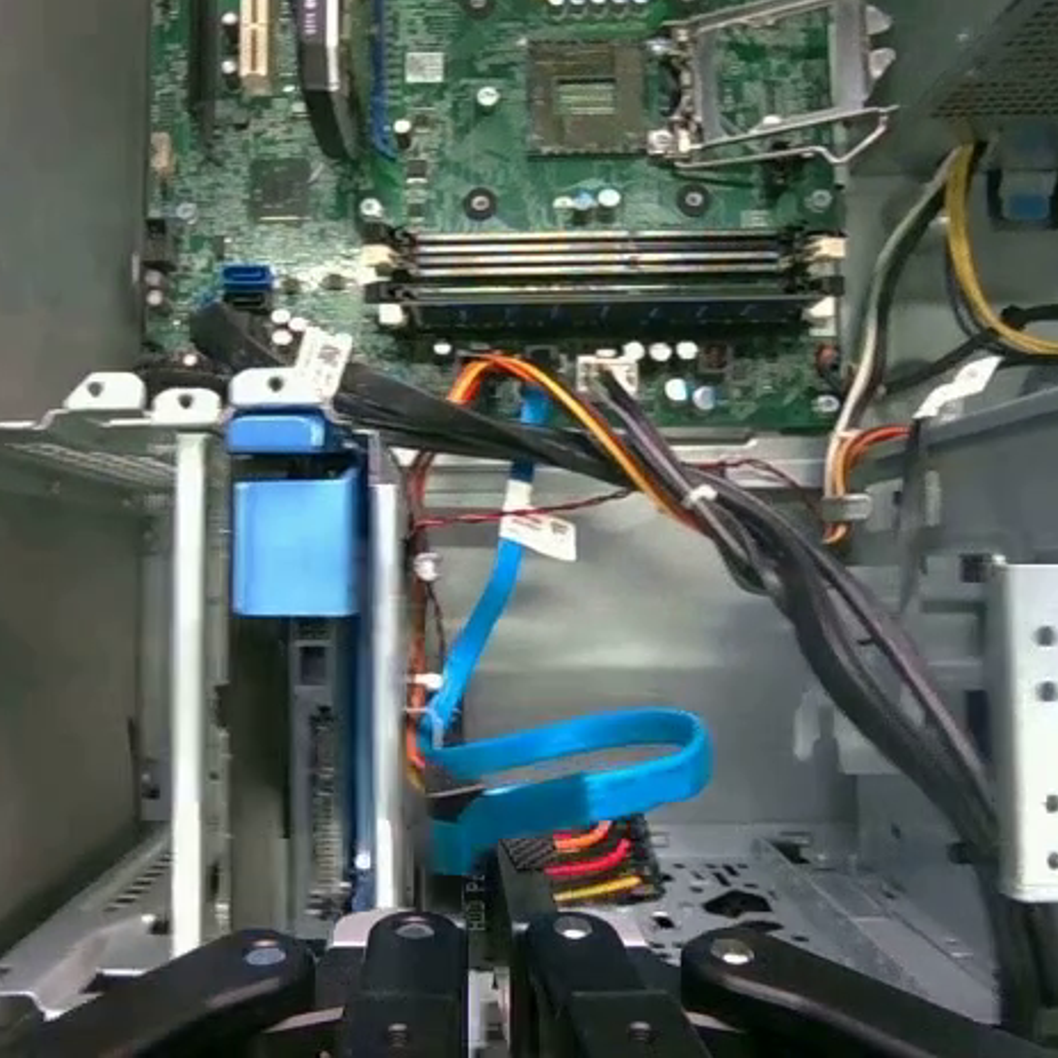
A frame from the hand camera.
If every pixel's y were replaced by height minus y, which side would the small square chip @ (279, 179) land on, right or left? Left
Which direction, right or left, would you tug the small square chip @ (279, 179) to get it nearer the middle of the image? Right
